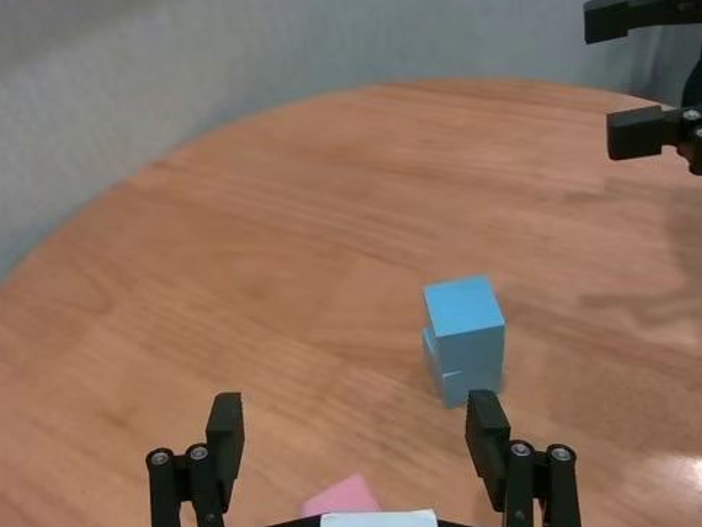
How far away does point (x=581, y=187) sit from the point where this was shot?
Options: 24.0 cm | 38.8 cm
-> 38.8 cm
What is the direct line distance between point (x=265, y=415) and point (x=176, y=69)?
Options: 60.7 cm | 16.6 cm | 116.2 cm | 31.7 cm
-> 31.7 cm
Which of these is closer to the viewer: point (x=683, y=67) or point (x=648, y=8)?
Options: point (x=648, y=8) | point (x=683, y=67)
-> point (x=648, y=8)
